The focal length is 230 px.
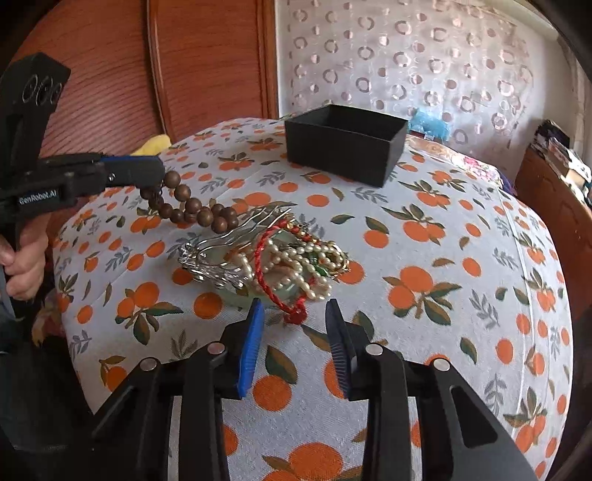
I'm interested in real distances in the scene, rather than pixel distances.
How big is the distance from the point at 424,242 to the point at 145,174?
8.91 inches

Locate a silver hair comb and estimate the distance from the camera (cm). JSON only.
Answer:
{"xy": [222, 240], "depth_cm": 18.6}

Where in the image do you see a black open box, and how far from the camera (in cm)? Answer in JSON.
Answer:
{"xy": [344, 142], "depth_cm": 21.8}

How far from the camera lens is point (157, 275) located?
0.536 ft

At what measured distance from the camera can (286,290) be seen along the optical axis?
14.5 centimetres

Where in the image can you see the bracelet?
[192,211]

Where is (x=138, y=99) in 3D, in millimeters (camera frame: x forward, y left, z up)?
(589, 618, 593)

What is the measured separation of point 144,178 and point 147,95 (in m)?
0.90

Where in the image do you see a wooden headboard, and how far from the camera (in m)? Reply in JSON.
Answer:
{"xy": [207, 63], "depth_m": 0.740}

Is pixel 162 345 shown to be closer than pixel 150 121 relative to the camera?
Yes

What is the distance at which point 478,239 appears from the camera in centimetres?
17.7

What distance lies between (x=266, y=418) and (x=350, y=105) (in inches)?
89.52

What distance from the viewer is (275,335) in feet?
0.43

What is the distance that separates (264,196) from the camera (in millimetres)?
227

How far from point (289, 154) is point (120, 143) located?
2.666 ft

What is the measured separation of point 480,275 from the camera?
148 mm

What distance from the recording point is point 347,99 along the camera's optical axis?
68.81 inches

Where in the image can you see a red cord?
[296,314]

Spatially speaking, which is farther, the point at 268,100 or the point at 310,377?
the point at 268,100

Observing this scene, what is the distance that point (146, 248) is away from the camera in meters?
0.18

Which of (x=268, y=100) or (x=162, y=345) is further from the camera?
(x=268, y=100)

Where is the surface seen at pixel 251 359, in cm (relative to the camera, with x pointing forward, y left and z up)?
(8.0, 1.7, -4.3)
